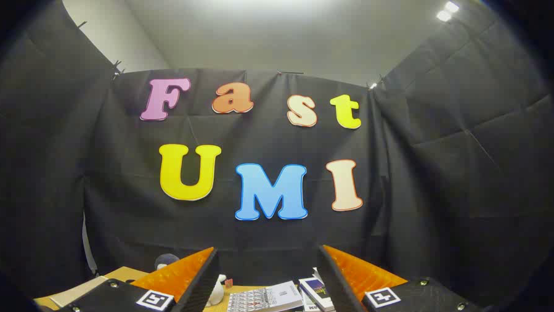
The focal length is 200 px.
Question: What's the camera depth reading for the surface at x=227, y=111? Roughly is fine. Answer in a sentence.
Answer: That's 1092 millimetres.

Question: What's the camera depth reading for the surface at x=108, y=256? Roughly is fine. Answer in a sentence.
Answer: That's 674 millimetres.

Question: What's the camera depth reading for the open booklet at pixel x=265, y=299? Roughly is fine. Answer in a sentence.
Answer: That's 479 millimetres.

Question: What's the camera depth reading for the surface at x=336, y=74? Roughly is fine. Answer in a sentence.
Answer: That's 2633 millimetres.

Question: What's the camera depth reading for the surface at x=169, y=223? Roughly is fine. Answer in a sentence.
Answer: That's 839 millimetres.

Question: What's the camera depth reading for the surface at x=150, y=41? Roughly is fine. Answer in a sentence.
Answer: That's 1842 millimetres.

